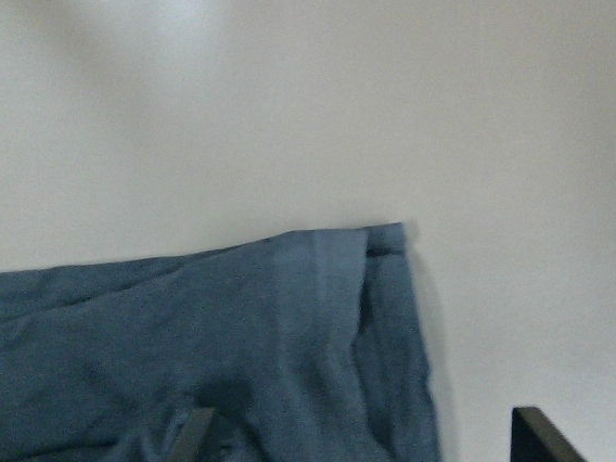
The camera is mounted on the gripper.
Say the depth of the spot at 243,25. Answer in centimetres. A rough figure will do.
About 31 centimetres
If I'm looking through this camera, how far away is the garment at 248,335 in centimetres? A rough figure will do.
About 24 centimetres
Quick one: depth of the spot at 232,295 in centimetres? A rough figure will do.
About 25 centimetres
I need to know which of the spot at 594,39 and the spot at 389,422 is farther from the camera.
The spot at 594,39
